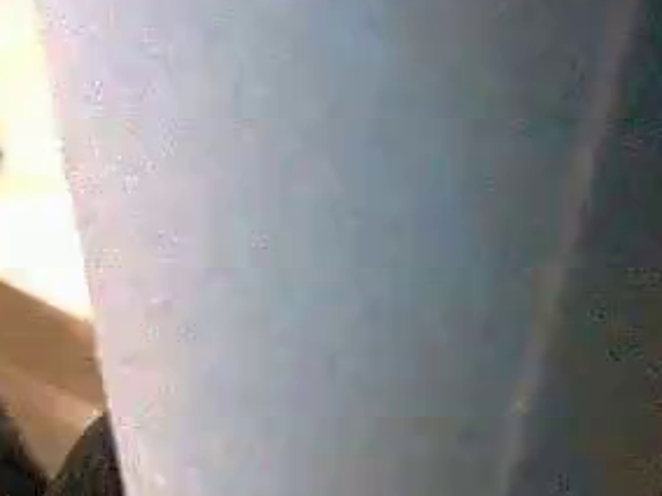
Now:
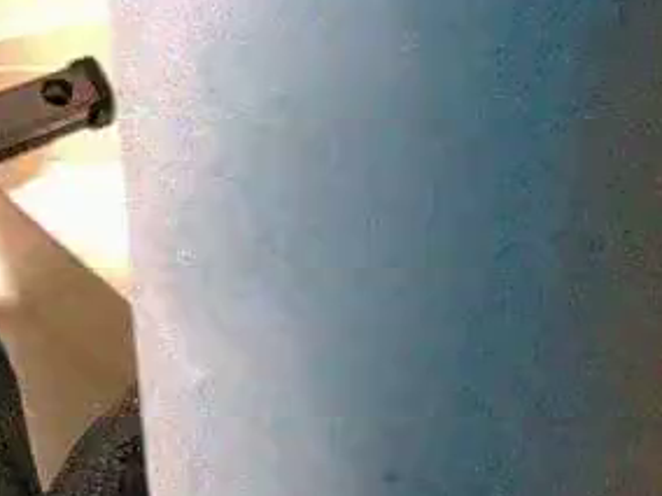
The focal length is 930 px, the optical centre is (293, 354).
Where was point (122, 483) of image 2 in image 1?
on the gripper
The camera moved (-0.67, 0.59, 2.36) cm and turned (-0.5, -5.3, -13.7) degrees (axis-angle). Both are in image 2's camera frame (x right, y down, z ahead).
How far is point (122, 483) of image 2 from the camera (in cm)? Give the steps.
Match in image 1: it moves with the camera, so can't triangulate
Depth ≈ 8.1 cm
